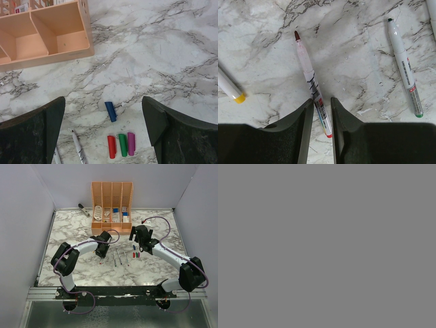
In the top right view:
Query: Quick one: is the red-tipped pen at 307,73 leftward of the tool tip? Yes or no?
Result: Yes.
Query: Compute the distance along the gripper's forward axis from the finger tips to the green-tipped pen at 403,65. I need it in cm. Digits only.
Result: 0.9
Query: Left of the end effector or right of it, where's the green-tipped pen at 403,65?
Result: right
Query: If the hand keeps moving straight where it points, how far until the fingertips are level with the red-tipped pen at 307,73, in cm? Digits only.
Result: 0.5
